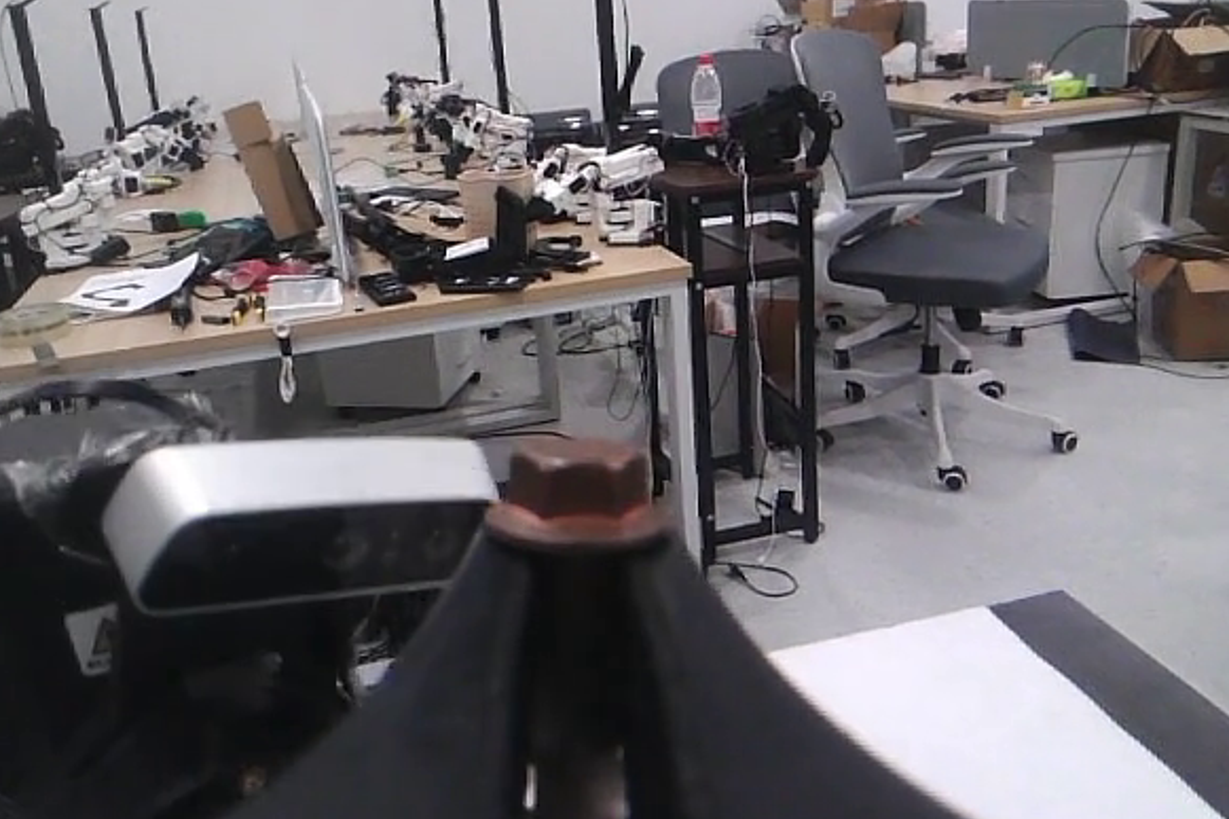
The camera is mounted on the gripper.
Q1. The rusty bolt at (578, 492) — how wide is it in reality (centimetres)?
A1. 1.5 centimetres

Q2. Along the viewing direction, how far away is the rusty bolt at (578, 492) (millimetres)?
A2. 109 millimetres

